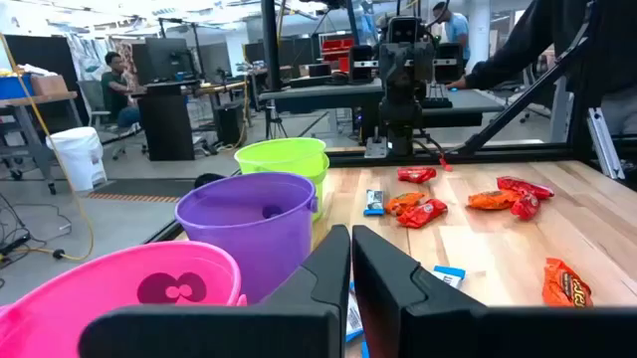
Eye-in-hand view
[request] Is the pixel column number of the pink bucket seen at (162, 272) lower than that of the image's centre column?
A: no
B: yes
[reply] B
[request] After a left-right mirror of this image, would the part of the pink bucket seen at (162, 272) sit in the left or right half?
A: left
B: right
[reply] B
